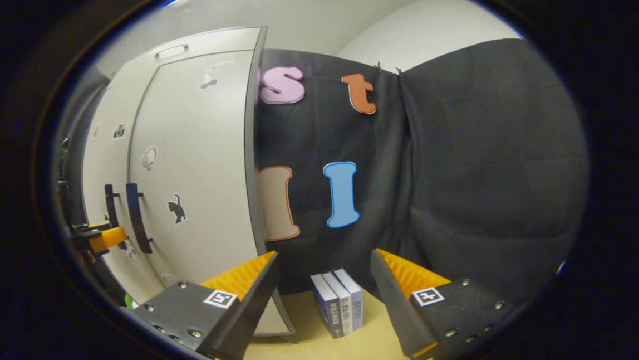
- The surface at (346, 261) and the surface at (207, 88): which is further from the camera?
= surface at (346, 261)
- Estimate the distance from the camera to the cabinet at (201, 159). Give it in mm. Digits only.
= 238
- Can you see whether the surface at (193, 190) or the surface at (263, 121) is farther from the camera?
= surface at (263, 121)
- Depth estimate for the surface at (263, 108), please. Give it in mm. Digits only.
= 612
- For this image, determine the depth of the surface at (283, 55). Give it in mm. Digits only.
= 652
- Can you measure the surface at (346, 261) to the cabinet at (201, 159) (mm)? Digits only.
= 734
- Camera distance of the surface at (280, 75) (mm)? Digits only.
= 630
